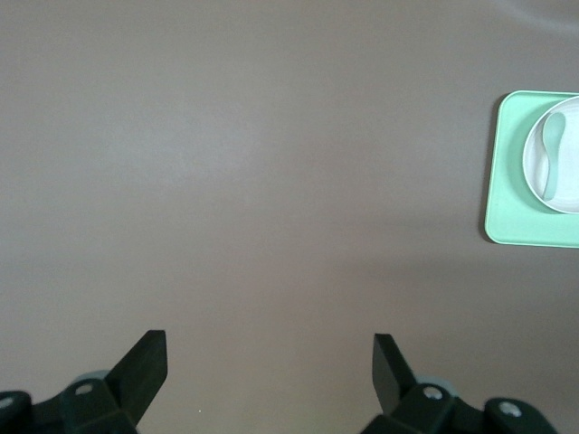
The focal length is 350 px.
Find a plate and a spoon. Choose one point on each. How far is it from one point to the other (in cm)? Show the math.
Plate: pixel (536, 162), depth ~ 60.0 cm
Spoon: pixel (554, 127), depth ~ 59.0 cm
Gap across the image ~ 6.3 cm
Depth gap = 60.0 - 59.0 = 1.0 cm
Total distance = sqrt(gap across the image**2 + depth gap**2) = sqrt(6.3**2 + 1.0**2) = 6.4 cm
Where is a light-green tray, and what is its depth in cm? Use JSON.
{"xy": [519, 221], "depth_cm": 62.2}
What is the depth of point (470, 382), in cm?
66.7
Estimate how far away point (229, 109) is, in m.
0.62
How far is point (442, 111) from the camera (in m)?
0.61
